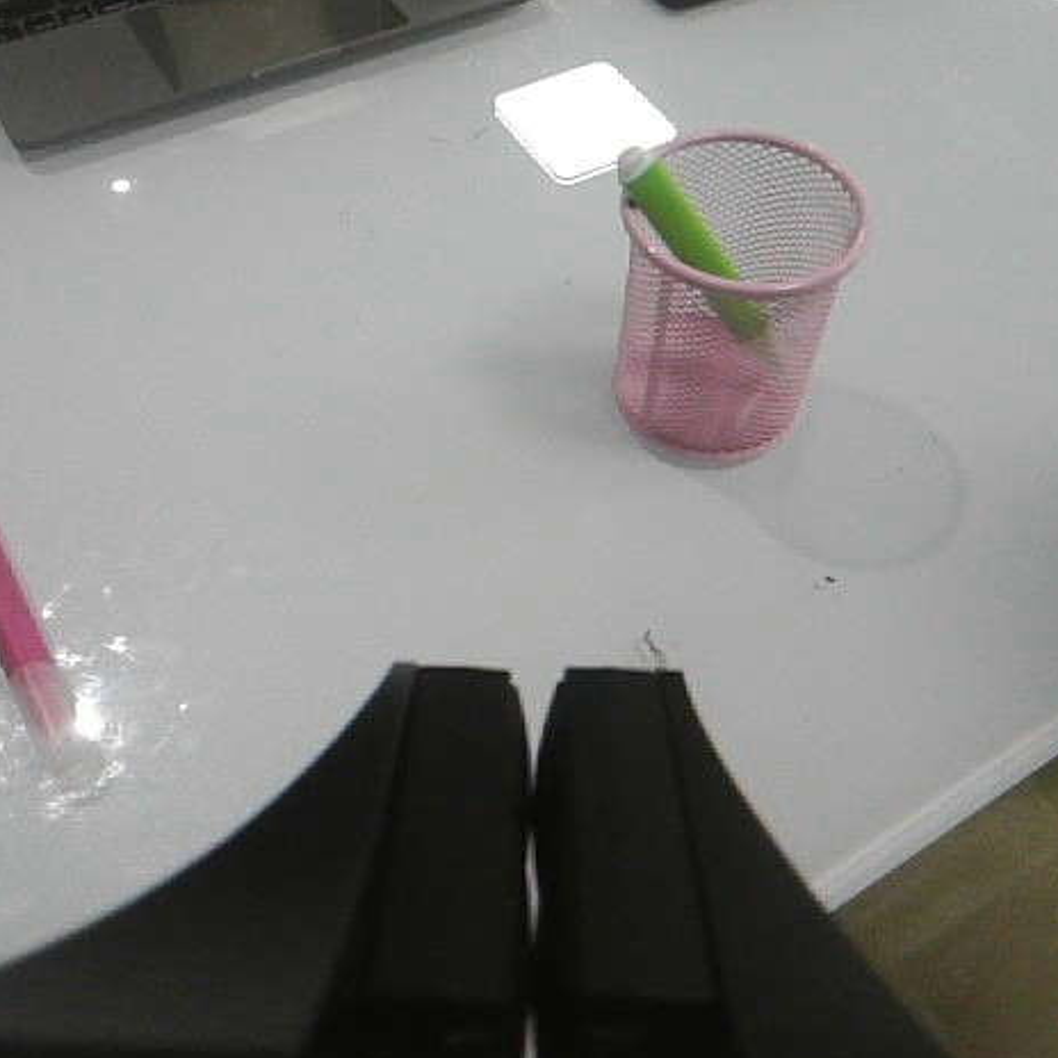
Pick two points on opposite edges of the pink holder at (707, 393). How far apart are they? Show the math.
Real size ≈ 12.6 cm
Edge pixels: (734, 462), (747, 134)
Apparent size = sqrt((747 - 734)^2 + (462 - 134)^2) = 328 px
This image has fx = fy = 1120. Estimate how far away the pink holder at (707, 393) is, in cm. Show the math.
Depth = focal length * real size / apparent size = 1120 * 12.6 / 328 = 43.0 cm
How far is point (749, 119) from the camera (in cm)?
59.5
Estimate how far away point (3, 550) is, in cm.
41.5
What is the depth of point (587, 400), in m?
0.476
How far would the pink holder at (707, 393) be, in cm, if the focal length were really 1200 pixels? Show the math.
Depth = focal length * real size / apparent size = 1200 * 12.6 / 328 = 46.1 cm
